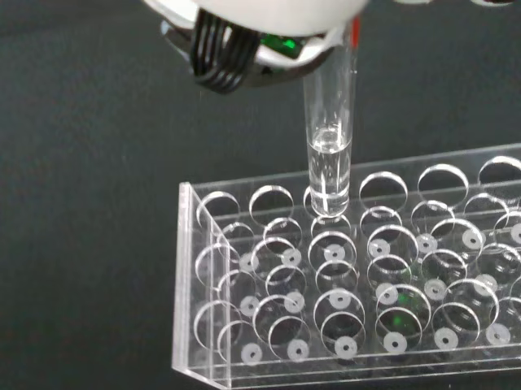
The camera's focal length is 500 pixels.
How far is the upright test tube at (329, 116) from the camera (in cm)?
15.6
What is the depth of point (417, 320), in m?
0.25
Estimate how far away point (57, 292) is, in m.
0.30
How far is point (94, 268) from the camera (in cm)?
30.0
